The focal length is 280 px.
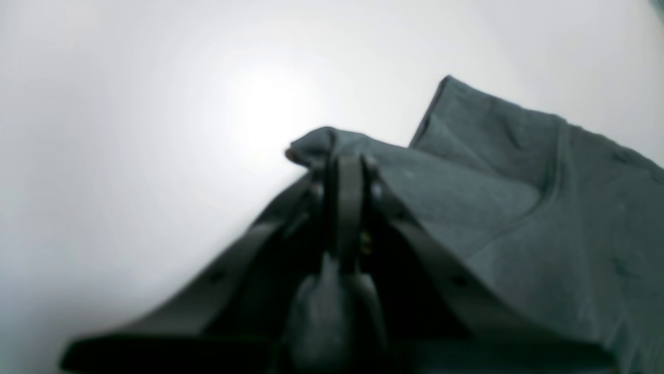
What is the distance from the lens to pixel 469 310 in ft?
0.184

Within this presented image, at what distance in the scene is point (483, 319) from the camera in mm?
54

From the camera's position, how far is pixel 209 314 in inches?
2.14

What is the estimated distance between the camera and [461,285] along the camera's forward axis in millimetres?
62

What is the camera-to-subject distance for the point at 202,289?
0.203 feet

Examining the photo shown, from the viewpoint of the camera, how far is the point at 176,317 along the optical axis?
0.054 m
